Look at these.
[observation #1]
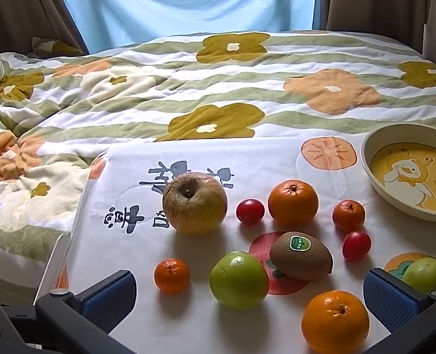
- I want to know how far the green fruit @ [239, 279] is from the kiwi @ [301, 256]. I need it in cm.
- 6.9 cm.
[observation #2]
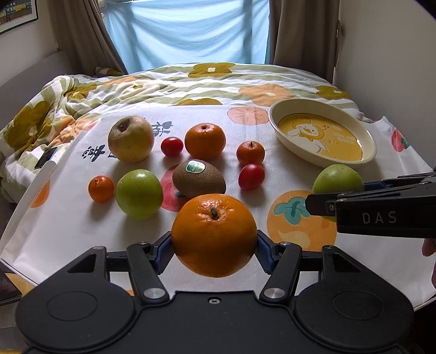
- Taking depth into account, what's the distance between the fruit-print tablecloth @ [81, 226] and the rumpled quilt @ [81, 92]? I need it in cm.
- 119.2 cm.
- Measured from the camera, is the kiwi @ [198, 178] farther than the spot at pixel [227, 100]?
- Nope.
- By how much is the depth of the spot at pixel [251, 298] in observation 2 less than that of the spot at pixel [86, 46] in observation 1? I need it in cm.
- 163.7 cm.
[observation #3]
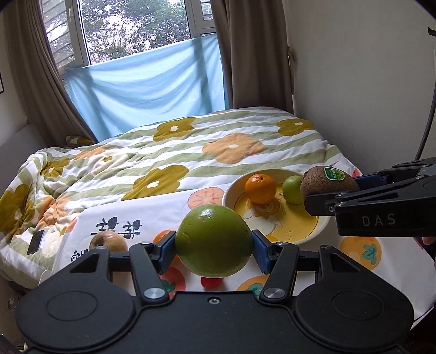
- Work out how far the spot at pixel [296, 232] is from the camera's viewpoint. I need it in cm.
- 32.4 cm.
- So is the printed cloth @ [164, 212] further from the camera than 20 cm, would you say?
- Yep.
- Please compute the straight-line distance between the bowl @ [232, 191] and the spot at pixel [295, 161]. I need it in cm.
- 50.9 cm.
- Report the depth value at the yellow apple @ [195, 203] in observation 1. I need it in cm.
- 37.5 cm.
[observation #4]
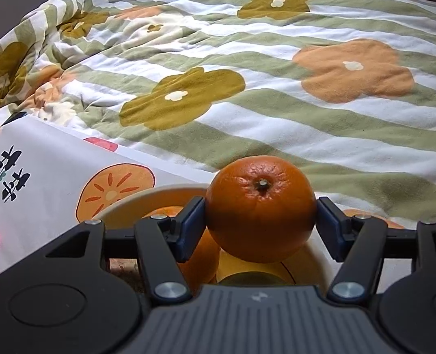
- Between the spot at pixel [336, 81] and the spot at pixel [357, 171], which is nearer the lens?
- The spot at pixel [357, 171].
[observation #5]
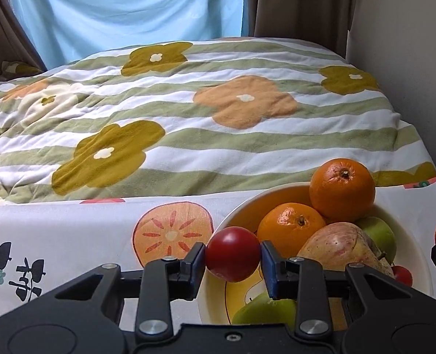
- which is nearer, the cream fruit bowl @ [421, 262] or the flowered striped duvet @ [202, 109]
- The cream fruit bowl.
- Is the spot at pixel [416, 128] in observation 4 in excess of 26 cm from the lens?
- Yep.
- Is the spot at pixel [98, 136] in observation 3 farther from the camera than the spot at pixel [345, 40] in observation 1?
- Yep.
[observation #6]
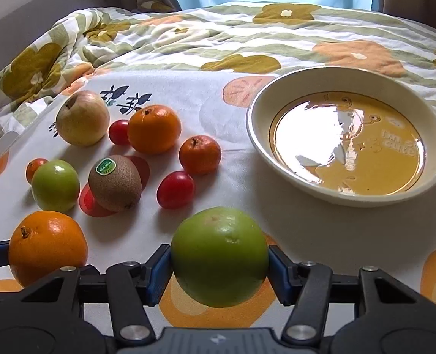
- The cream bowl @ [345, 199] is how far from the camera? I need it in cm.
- 18.1 cm.
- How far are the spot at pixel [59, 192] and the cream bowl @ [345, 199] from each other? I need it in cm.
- 25.0 cm.
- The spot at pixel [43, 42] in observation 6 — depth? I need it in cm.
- 87.9 cm.
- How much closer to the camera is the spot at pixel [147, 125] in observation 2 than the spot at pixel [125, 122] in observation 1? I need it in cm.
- 72.5 cm.
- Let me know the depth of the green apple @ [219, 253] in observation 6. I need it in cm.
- 11.3 cm.
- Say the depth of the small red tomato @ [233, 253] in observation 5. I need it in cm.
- 13.6 cm.
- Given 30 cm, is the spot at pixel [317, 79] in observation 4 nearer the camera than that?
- Nope.
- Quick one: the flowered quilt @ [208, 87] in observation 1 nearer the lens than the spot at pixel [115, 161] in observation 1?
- Nope.
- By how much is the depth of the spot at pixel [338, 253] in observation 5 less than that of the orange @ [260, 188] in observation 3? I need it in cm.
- 22.7 cm.
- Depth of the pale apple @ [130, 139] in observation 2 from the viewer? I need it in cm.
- 25.6 cm.
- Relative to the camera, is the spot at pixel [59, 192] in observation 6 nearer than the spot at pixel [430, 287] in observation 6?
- Nope.
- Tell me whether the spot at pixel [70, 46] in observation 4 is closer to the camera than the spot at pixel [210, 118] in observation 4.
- Nope.
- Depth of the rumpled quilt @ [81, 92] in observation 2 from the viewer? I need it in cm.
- 96.8 cm.
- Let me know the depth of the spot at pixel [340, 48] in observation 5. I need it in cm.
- 117.5 cm.
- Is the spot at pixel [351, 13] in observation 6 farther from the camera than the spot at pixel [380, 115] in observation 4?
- Yep.
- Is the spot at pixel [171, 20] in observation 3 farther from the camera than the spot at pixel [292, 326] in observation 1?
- Yep.
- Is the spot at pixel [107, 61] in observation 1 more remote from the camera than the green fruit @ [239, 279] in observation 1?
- Yep.
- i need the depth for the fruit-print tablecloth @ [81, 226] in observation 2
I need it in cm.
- 22.3 cm.
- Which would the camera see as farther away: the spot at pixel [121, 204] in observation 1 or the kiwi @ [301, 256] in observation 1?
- The spot at pixel [121, 204] in observation 1.
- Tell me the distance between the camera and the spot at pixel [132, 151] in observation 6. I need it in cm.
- 31.4 cm.
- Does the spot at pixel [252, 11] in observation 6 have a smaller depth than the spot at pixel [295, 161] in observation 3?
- Nope.
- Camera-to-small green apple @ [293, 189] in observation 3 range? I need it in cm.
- 35.7 cm.
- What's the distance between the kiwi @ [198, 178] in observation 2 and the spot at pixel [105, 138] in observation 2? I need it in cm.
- 25.3 cm.
